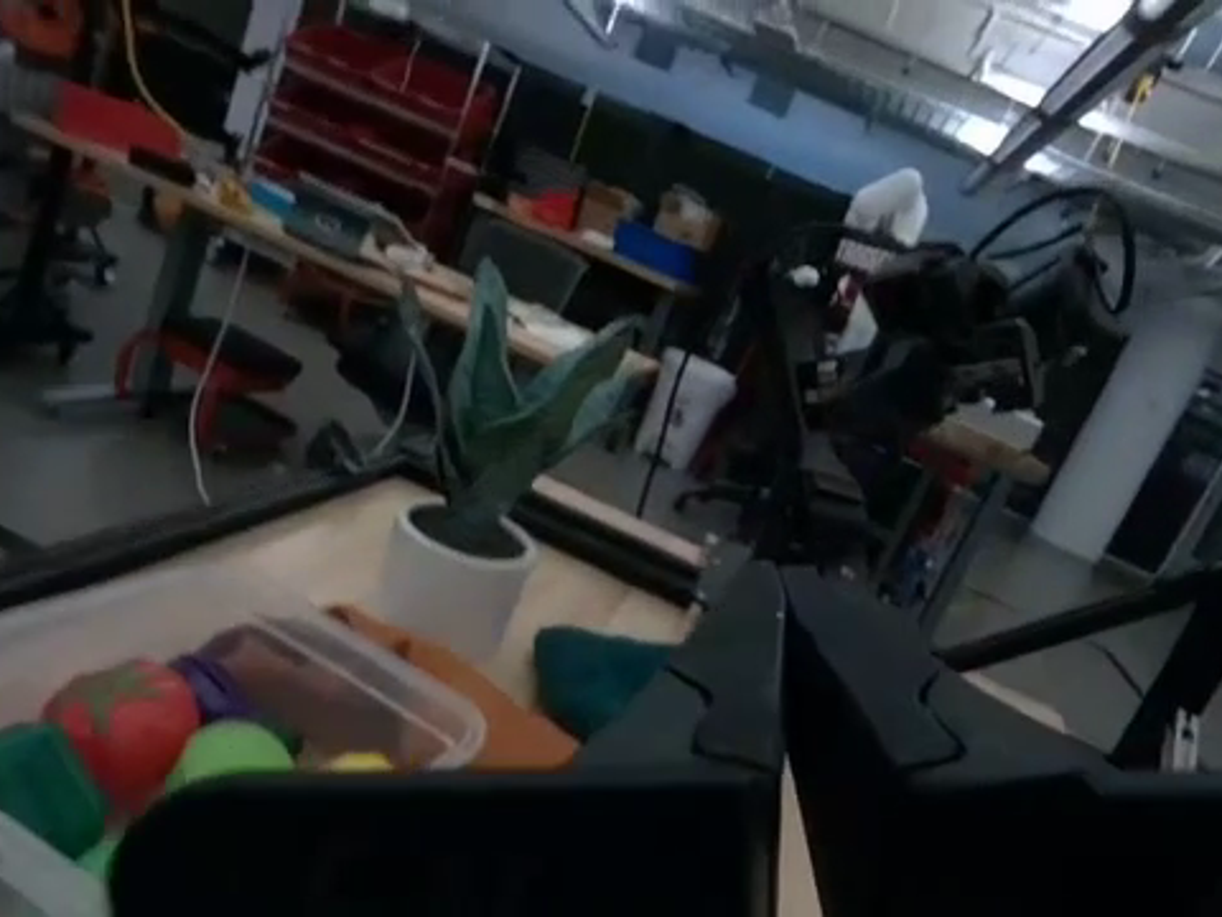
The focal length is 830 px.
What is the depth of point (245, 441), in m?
3.19
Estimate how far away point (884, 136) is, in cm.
498.4
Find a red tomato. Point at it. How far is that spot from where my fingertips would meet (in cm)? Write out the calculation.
Where the fingertips would meet: pixel (777, 612), depth ≈ 11.0 cm
Red tomato: pixel (120, 711), depth ≈ 32.1 cm
Ahead = object depth − fingertip depth = 32.1 − 11.0 = 21.1 cm
Right of the fingertips ≈ -23.8 cm
Down from the fingertips ≈ 7.7 cm
Total distance = √(ahead² + right² + down²) = √(21.1² + (-23.8)² + 7.7²) = 32.7 cm
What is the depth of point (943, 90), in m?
4.76
